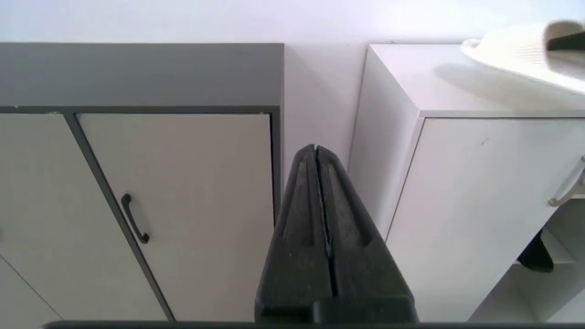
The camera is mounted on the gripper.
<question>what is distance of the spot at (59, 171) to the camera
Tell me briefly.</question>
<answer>From the lens, the spot at (59, 171) is about 43.2cm away.</answer>
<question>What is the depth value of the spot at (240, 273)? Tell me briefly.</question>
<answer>The spot at (240, 273) has a depth from the camera of 58.1cm.</answer>
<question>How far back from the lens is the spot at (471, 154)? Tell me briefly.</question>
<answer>The spot at (471, 154) lies at roughly 40.0cm from the camera.</answer>
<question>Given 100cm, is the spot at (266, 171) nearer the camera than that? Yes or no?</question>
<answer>Yes</answer>
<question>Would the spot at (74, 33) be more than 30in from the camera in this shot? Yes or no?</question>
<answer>No</answer>
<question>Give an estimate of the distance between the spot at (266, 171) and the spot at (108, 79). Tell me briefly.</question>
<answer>The straight-line distance between the spot at (266, 171) and the spot at (108, 79) is 25.9cm.</answer>
